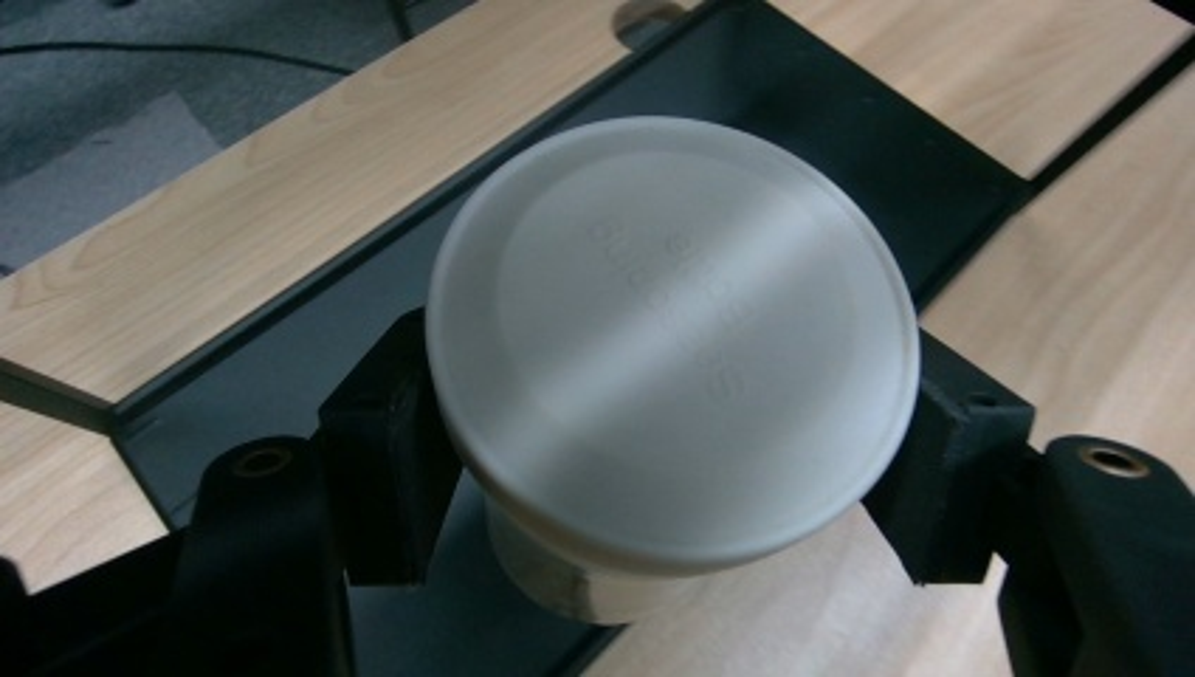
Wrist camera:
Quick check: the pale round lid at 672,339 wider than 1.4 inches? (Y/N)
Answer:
Y
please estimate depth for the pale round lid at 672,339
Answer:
Somewhere near 3.2 inches.
